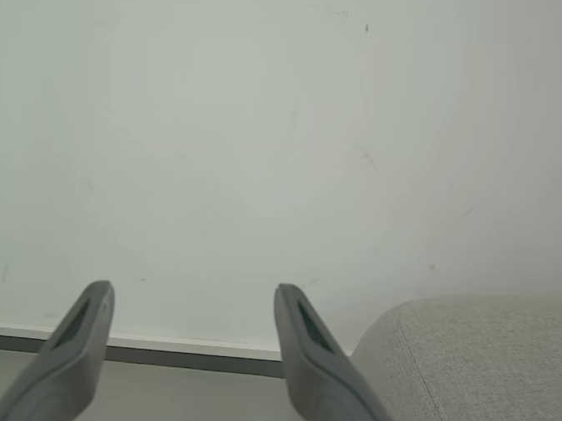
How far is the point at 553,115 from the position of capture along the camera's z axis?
24.40 inches

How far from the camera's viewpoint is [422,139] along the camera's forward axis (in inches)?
24.71

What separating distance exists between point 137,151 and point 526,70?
538 mm

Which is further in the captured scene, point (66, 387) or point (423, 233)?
point (423, 233)

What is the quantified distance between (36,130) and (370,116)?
0.505 m

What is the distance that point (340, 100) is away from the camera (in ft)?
1.991

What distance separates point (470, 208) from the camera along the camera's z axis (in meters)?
0.663

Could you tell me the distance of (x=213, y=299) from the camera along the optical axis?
711 mm

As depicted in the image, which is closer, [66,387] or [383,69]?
[66,387]

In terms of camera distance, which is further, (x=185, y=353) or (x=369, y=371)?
(x=185, y=353)

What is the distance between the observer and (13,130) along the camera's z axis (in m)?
0.601

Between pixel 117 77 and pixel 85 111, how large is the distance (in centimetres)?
7.4

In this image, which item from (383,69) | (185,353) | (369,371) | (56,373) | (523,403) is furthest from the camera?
(185,353)

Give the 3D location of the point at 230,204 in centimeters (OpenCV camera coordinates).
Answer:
(-8.2, -1.0, 65.3)

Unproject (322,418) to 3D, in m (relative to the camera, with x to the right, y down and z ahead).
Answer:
(0.008, 0.039, 0.073)

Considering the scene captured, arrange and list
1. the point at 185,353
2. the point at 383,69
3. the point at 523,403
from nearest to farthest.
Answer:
the point at 523,403, the point at 383,69, the point at 185,353

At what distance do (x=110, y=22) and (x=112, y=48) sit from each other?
3.3 centimetres

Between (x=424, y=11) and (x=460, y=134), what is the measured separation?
0.547 feet

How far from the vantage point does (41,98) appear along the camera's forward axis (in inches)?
23.16

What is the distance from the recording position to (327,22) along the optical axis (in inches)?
22.65

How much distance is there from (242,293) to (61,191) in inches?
14.18

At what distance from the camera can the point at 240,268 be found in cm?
69.1

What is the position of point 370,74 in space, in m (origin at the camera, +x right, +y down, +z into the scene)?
(0.114, -0.179, 0.597)
